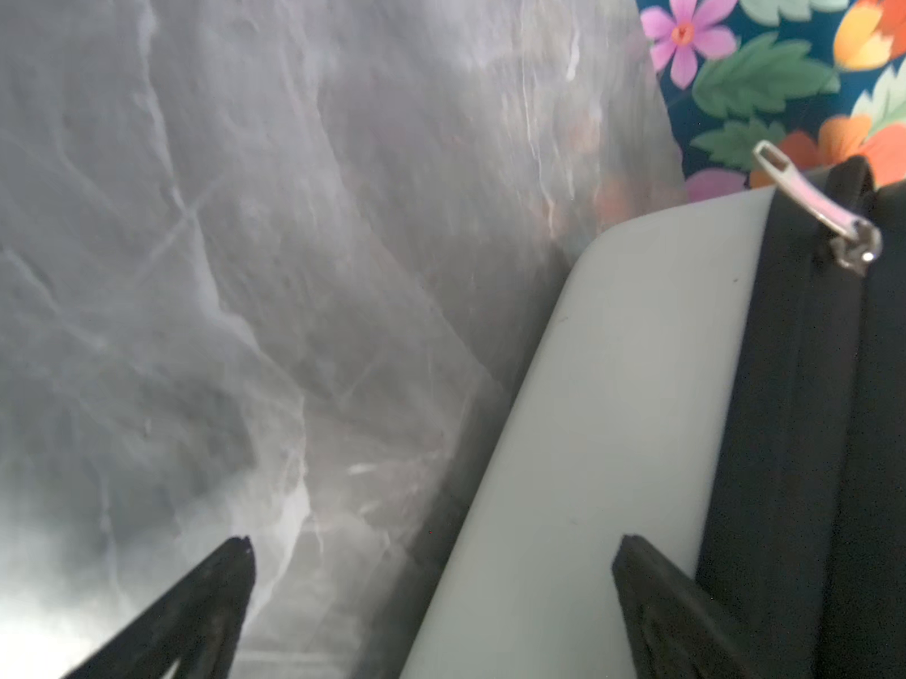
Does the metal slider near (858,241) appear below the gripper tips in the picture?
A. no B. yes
A. no
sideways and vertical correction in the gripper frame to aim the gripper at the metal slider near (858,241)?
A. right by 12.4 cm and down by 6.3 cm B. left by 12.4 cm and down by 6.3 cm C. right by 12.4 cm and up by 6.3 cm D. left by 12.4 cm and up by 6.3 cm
C. right by 12.4 cm and up by 6.3 cm
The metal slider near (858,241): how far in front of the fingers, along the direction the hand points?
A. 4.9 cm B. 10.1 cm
A. 4.9 cm
